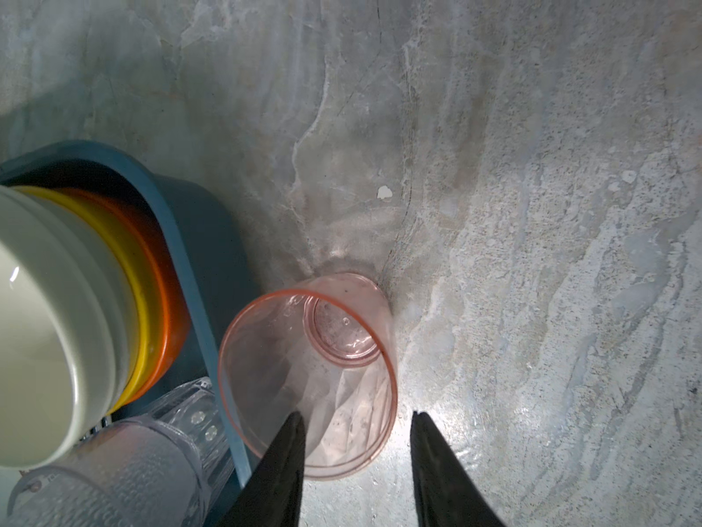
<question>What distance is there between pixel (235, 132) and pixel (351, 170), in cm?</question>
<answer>7.9 cm.</answer>
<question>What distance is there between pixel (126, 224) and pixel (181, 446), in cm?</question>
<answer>11.5 cm.</answer>
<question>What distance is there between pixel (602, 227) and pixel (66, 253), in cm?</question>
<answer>23.9 cm.</answer>
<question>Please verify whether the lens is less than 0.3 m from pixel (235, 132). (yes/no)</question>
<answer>Yes.</answer>
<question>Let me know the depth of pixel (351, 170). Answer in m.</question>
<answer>0.175 m.</answer>
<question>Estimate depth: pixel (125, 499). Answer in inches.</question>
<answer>5.2 in.</answer>
